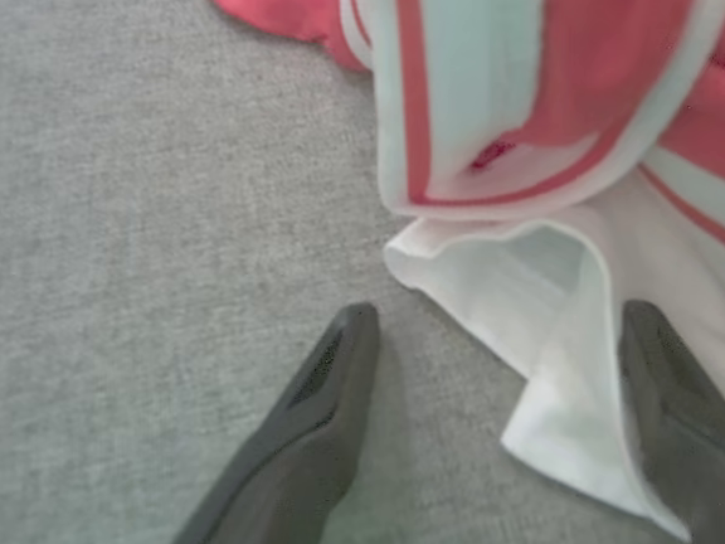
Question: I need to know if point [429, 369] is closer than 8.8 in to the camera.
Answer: yes

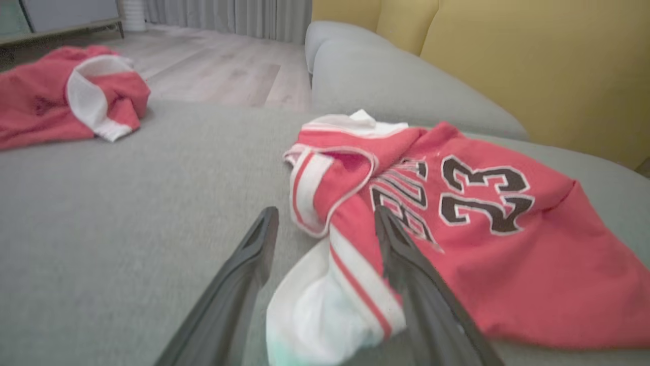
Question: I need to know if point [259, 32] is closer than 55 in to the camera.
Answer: no

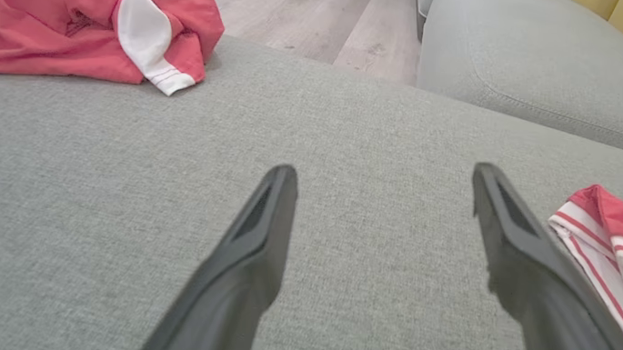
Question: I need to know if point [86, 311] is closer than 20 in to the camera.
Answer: yes

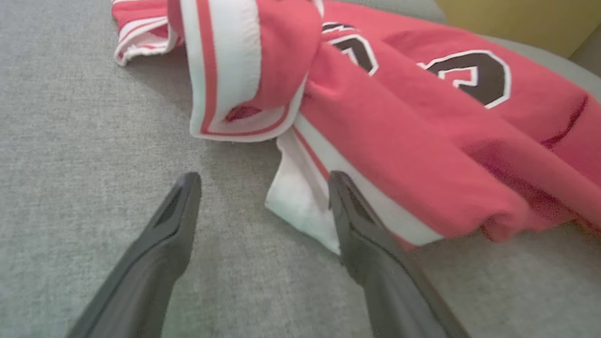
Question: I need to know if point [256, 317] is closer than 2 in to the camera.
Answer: no

